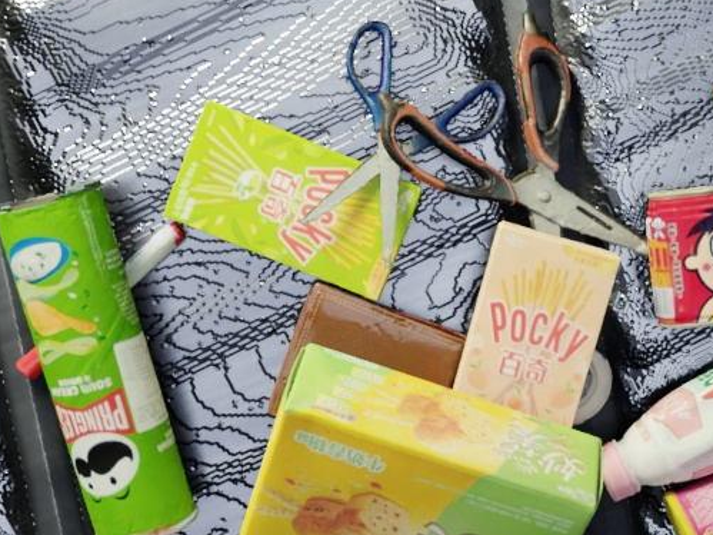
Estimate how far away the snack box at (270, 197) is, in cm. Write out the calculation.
Edges: (172, 186), (390, 272)
Real size parallel to the image plane: about 16.0 cm
Size in pixels = sqrt((390 - 172)^2 + (272 - 186)^2) = 234 px
Focal length: about 1310 px
Distance from the camera = focal length * real size / size in pixels = 1310 * 16.0 / 234 = 89.6 cm
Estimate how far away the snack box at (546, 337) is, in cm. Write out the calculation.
Edges: (570, 239), (521, 413)
Real size parallel to the image plane: about 12.2 cm
Size in pixels = sqrt((570 - 521)^2 + (413 - 239)^2) = 181 px
Distance from the camera = focal length * real size / size in pixels = 1310 * 12.2 / 181 = 88.3 cm
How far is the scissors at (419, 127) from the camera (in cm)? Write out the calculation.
Edges: (370, 21), (315, 220)
Real size parallel to the image plane: about 14.0 cm
Size in pixels = sqrt((370 - 315)^2 + (220 - 21)^2) = 206 px
Distance from the camera = focal length * real size / size in pixels = 1310 * 14.0 / 206 = 89.0 cm
